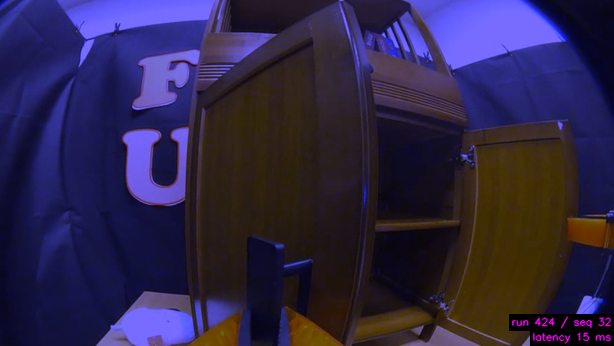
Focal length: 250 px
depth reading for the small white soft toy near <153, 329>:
13.9 in.
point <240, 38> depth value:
14.3 in.
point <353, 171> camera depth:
5.7 in.
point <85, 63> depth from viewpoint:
26.4 in.
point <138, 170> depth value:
28.8 in.
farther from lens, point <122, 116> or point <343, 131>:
Point <122, 116>.
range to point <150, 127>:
30.1 in.
